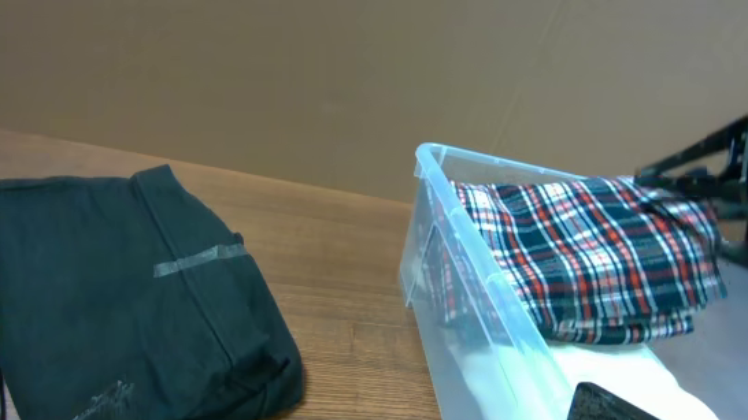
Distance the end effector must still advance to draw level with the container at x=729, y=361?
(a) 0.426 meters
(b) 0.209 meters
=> b
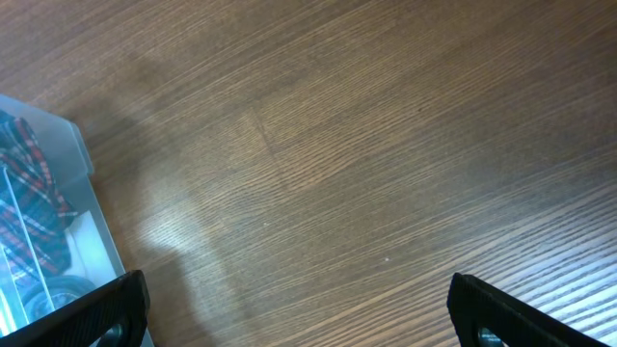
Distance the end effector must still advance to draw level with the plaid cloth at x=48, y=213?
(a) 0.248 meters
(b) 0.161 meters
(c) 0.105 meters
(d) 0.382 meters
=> b
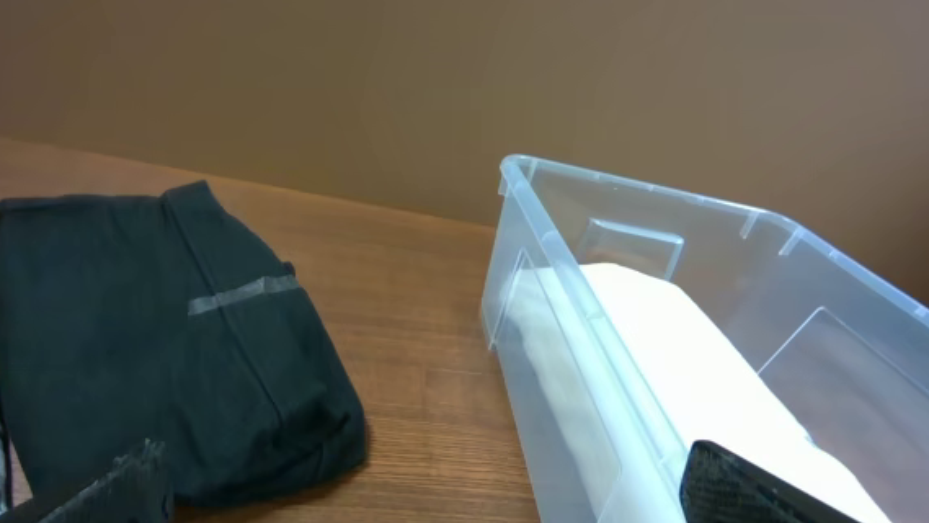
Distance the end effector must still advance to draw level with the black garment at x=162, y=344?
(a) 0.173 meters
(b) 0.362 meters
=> a
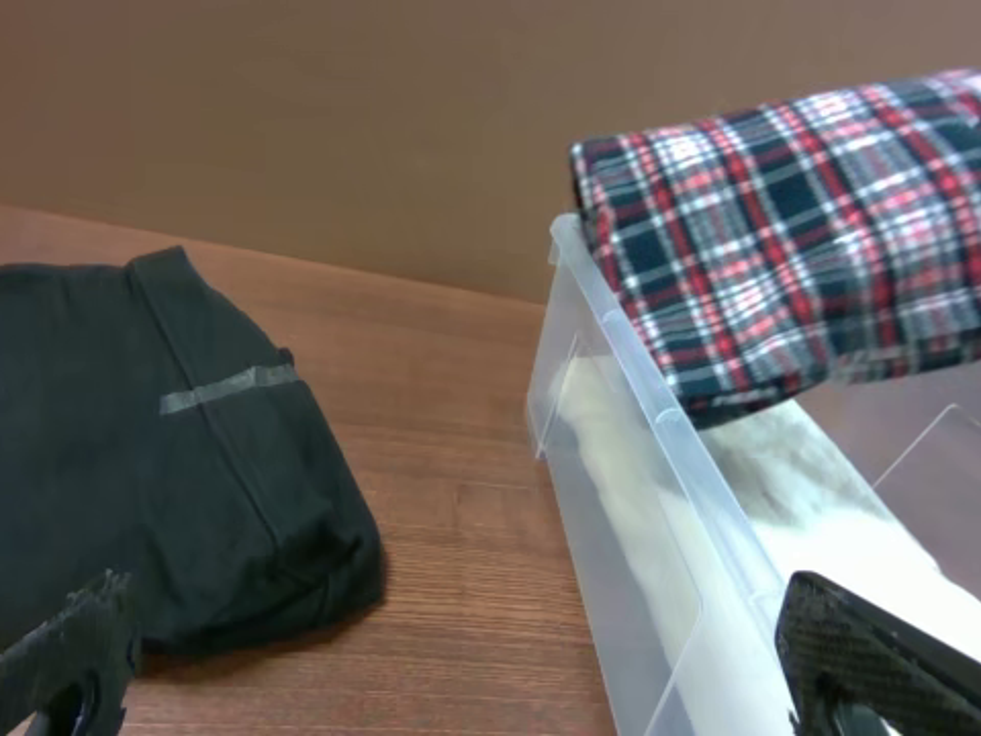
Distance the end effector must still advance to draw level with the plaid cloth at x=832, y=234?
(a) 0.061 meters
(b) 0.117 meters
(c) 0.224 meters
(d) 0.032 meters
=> c
